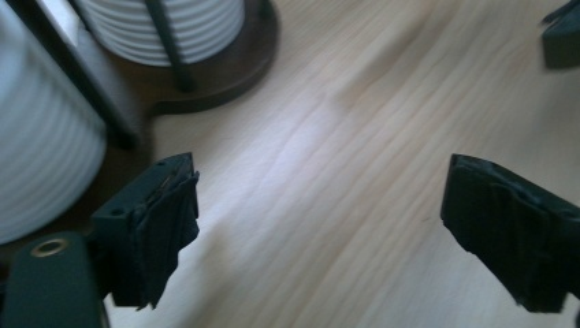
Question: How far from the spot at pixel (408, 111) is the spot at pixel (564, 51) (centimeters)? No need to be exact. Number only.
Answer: 7

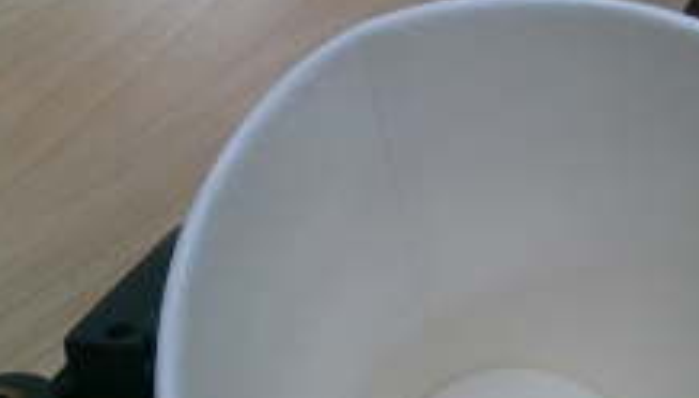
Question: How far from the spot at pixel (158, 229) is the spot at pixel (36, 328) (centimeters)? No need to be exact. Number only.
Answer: 4

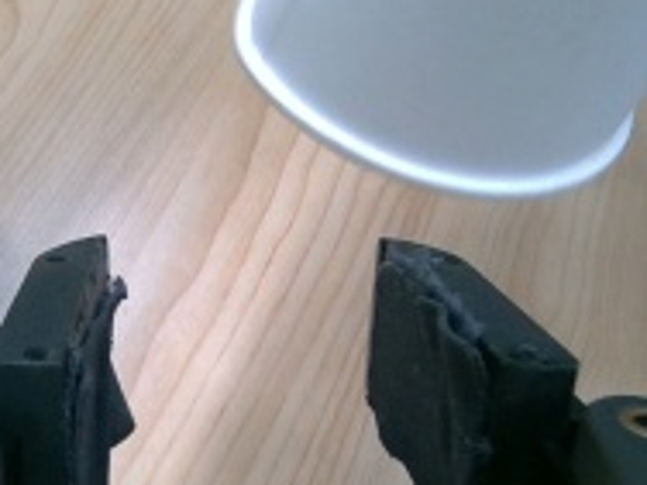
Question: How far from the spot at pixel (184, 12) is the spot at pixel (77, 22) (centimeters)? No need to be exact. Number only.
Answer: 4

